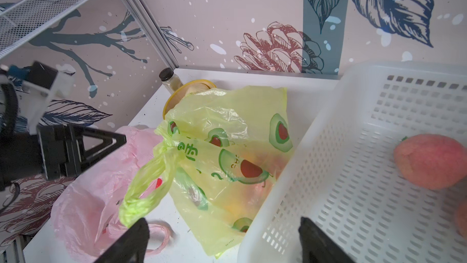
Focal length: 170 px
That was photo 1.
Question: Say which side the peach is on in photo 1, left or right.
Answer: right

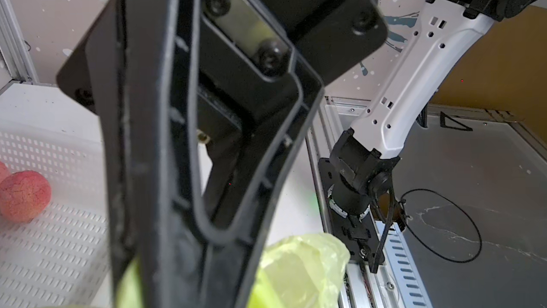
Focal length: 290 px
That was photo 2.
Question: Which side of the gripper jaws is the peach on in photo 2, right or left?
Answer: left

